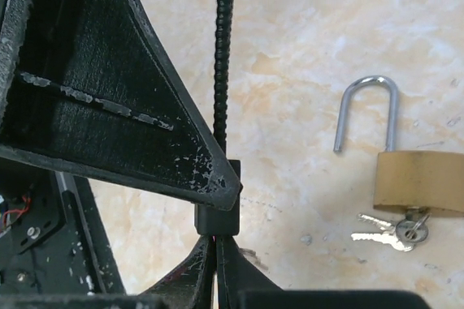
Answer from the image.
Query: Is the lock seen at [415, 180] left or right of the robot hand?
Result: right
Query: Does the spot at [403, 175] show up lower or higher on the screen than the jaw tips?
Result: higher
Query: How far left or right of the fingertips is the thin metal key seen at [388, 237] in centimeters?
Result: right 12.0 cm
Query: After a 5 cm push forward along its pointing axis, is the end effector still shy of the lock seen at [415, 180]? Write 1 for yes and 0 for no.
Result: 1
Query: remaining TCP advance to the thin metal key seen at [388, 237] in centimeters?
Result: 4.2 cm
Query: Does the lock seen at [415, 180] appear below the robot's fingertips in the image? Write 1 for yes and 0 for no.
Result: 0
